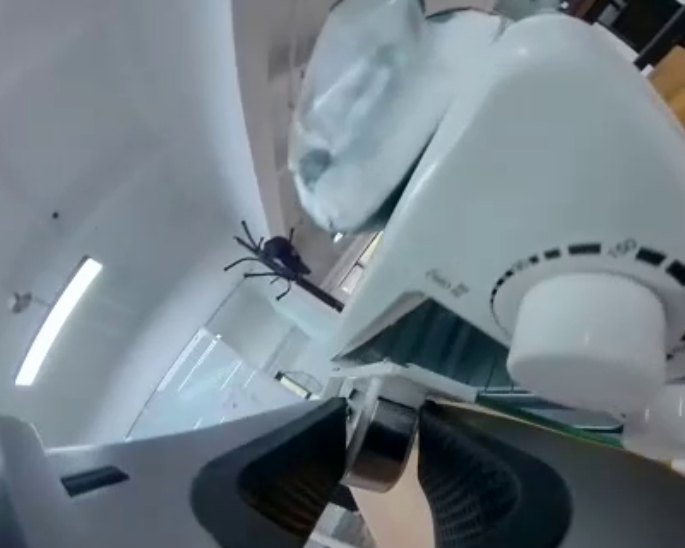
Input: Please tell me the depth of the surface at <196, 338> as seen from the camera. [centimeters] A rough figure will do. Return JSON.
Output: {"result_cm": 263}
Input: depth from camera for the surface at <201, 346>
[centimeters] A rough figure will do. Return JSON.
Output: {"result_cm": 261}
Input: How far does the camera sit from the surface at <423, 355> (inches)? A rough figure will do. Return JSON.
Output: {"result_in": 15}
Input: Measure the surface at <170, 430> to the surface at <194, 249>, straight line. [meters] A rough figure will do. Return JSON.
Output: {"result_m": 1.98}
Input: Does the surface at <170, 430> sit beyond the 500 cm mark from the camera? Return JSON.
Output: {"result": false}
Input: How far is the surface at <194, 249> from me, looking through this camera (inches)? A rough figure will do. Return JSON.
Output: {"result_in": 114}
